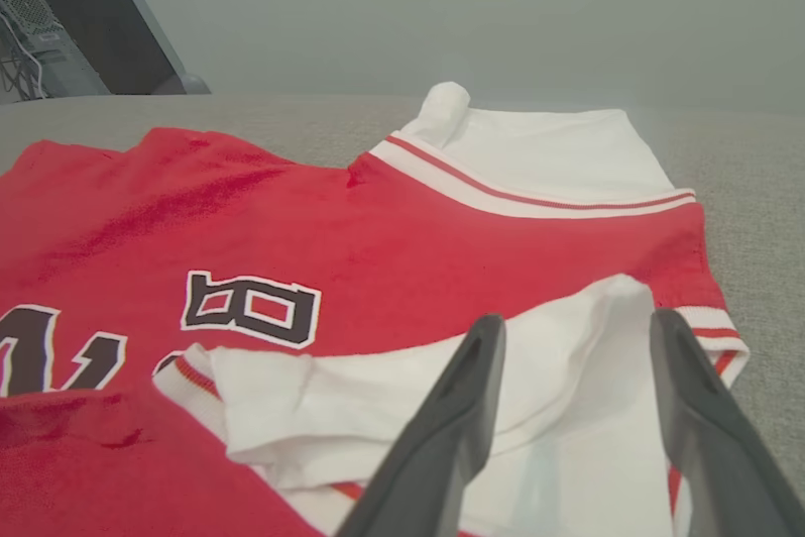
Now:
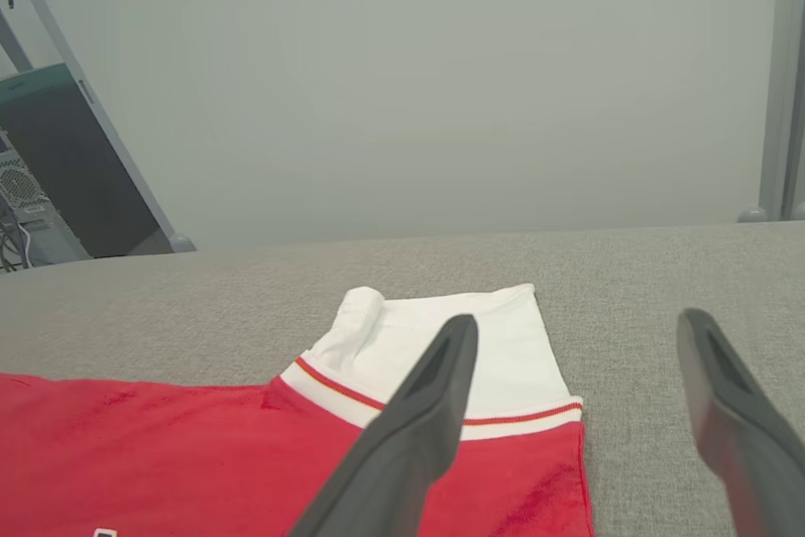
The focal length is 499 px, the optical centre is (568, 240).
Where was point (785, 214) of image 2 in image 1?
out of view
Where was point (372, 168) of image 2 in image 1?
[404, 11]
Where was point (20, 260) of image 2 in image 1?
[37, 93]
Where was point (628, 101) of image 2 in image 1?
out of view
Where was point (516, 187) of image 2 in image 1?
[575, 51]
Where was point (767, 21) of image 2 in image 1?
out of view
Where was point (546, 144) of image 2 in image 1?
out of view
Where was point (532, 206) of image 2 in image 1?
[591, 77]
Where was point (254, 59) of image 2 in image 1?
out of view
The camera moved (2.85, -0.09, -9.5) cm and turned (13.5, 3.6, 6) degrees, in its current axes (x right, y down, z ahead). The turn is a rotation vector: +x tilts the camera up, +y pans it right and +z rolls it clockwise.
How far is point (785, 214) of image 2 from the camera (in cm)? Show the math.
In image 1: out of view, so can't triangulate
Depth by eye ≈ 68.9 cm
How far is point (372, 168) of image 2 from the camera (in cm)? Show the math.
In image 1: (404, 11)
Lens distortion: small
Without the rotation = (404, 11) rotated by (-13.5, -3.6, -6) degrees = (365, 156)
Disparity in y = 156 − 168 = -12 px
Pixels from centre = 156 − 240 = -84 px
Depth = (focal length × move down − pixels from centre × move ahead) ÷ disparity = (499 × (-0.09) − (-84) × (-9.5)) ÷ (-12) = (-44.91 − 798) ÷ (-12) = -842.91 ÷ (-12) = 70.2 cm
